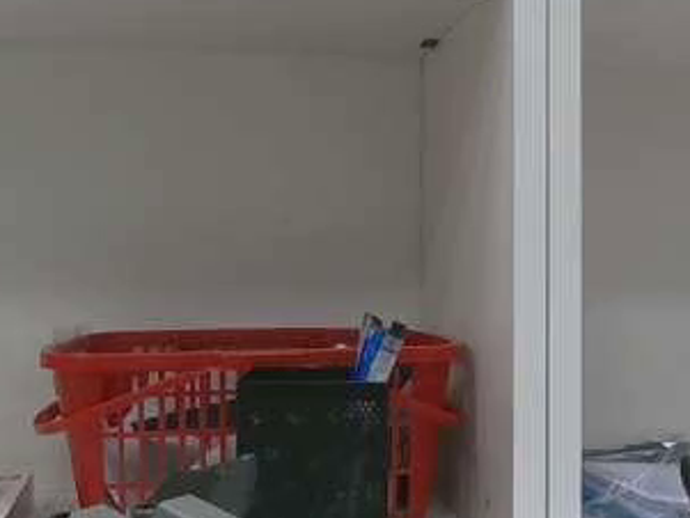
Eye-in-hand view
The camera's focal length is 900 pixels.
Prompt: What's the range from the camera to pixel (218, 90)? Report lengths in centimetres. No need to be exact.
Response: 68 cm

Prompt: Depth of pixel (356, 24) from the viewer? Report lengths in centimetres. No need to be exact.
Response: 61 cm

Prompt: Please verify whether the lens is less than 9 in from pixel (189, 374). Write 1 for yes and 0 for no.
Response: 0

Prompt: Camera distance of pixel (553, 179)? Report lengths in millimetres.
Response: 470 mm

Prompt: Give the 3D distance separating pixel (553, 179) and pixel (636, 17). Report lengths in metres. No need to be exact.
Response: 0.17 m

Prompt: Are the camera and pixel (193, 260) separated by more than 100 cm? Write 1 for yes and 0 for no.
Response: 0

